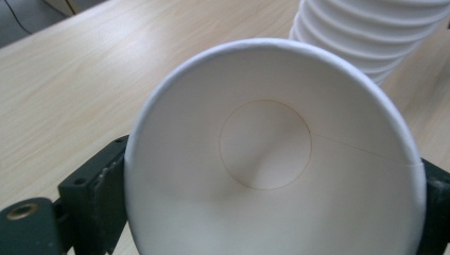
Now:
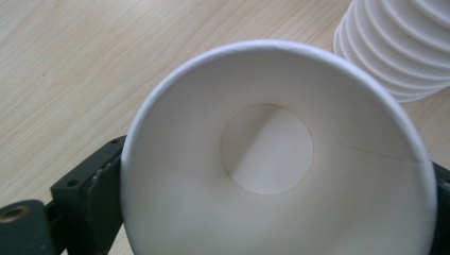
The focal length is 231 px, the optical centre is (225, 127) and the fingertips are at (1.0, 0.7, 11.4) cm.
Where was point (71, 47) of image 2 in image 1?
[84, 98]
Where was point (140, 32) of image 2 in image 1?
[138, 89]
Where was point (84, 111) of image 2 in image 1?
[88, 143]
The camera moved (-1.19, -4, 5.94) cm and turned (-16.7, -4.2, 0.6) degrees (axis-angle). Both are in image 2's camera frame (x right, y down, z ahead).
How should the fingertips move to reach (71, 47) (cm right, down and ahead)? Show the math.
Same point in image 1: (84, 98)
Lens distortion: small
Corrected for the turn = (84, 98) rotated by (16.7, 4.2, -0.6) degrees = (95, 29)
Shift in x = 95 - 71 = 24 px
Pixels from centre = 95 - 225 = -130 px
Depth = (focal length × move right - pixels from centre × move ahead) / shift = (231 × (-1.19) - (-130) × 5.94) / 24 = (-274.89 - (-772.2)) / 24 = 497.31 / 24 = 20.7 cm
Right of the camera ≈ -13.9 cm
Down from the camera ≈ -7.3 cm
From the fingertips = (right, down, depth) - fingertips = (-13.9, -7.3, 20.7) - (1.0, 0.7, 11.4) = (-14.9, -8.0, 9.3) cm
Would the fingertips close on that exact spot? no
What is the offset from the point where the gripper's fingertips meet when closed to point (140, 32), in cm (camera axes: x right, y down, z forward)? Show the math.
Same point in image 1: (138, 89)
Lens distortion: small, but the parallax is too slight for a reliable depth
Depth ≈ 19.9 cm
Right of the camera = (x - centre x) × depth / focal length = (140 - 225) × 19.9 / 231 = -7.3 cm
Down from the camera = (y - centre y) × depth / focal length = (32 - 127) × 19.9 / 231 = -8.2 cm
From the fingertips = (right, down, depth) - fingertips = (-7.3, -8.2, 19.9) - (1.0, 0.7, 11.4) = (-8.3, -8.9, 8.5) cm
Would the fingertips close on that exact spot? no
